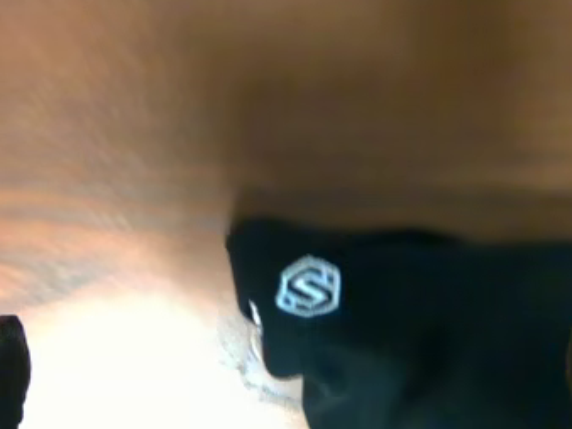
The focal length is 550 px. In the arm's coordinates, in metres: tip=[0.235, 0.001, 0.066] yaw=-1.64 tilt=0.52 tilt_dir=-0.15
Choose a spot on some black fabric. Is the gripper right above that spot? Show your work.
Black fabric: at (427, 363)
Spot straight below the gripper: (281, 294)
Error right in the image: about 0.047 m
Error up in the image: about -0.023 m
Image right, in the arm's axes = (cos(yaw), sin(yaw)) = (cos(-1.64), sin(-1.64)) = (-0.069, -0.998)
Image up, in the arm's axes = (-sin(yaw), cos(yaw)) = (0.998, -0.069)
Move = error right * image right + error up * image up = 0.047 * (-0.069, -0.998) + (-0.023) * (0.998, -0.069) = (-0.026, -0.045) m
Target = tip + move = (0.235, 0.001) + (-0.026, -0.045) = (0.209, -0.044) m
Length of the move = sqrt((-0.026)^2 + (-0.045)^2) = 0.052 m
Lined up (within 0.02 m)? 0.052 >= 0.02, so no
